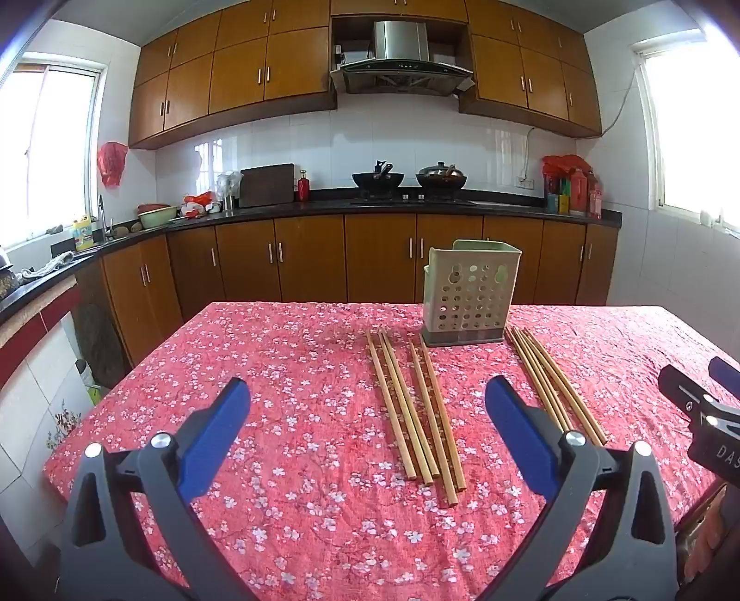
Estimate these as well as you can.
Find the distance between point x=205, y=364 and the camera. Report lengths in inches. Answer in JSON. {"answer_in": 13.8}
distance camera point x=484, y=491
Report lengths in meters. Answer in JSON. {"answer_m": 0.182}
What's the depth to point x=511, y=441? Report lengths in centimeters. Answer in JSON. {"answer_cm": 8.3}
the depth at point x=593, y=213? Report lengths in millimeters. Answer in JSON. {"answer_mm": 1473}
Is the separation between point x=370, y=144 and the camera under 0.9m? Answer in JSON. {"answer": false}
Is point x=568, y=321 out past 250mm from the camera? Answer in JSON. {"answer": true}
